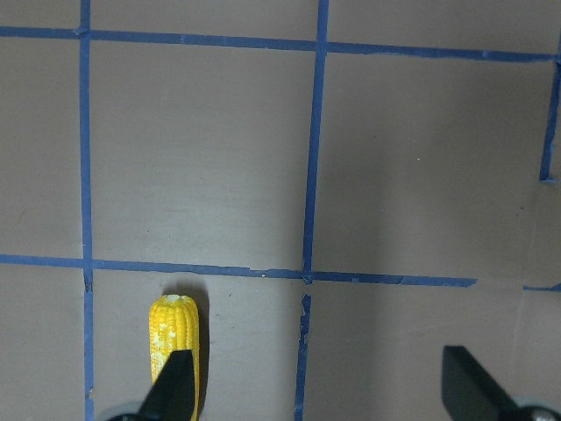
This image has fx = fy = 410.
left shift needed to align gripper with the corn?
yep
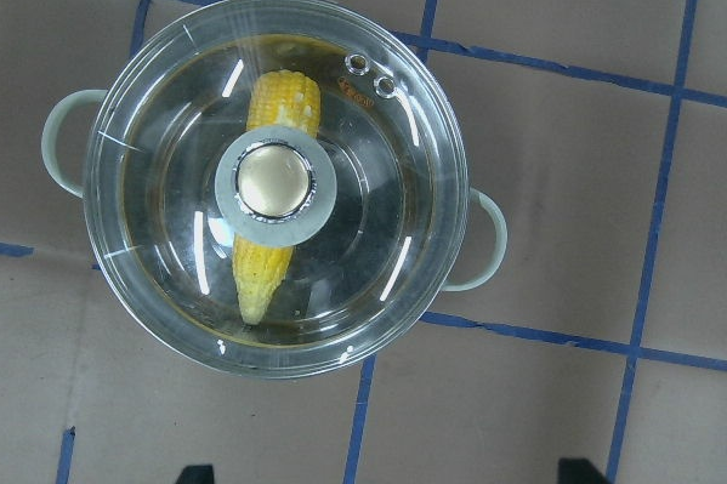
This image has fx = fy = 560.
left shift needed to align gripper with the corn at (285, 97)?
yep
